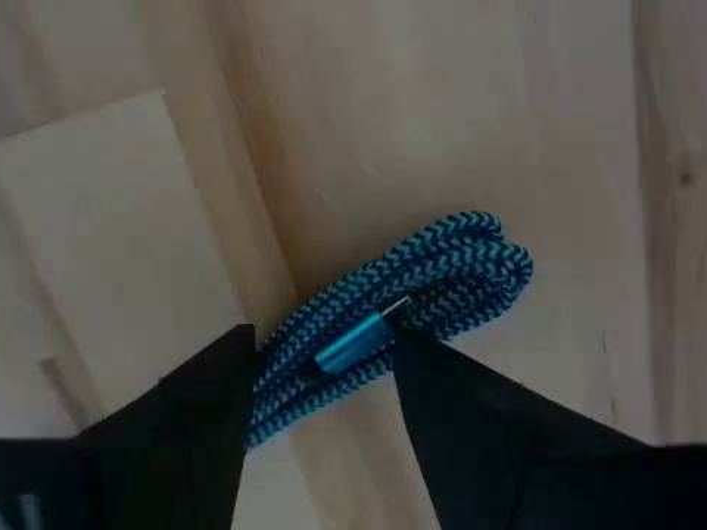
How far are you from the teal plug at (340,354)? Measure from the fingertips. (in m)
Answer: 0.009m
